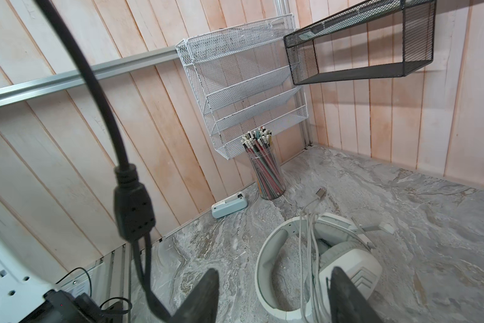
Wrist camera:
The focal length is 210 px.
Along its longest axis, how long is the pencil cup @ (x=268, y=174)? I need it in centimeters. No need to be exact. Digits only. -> 15
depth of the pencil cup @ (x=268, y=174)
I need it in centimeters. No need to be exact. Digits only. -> 59
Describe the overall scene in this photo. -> The photo shows the corner of a marble-patterned surface against walls of light wooden planks, with wire and mesh racks mounted above. A cup full of thin sticks or pencils stands near the corner, and a white headset-like device with a cable lies in front of it. A black cable hangs down on the left, and two dark gripper fingers poke in at the bottom edge.
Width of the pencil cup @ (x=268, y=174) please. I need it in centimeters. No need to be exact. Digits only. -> 7
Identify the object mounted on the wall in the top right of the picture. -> It is a black mesh shelf or basket.
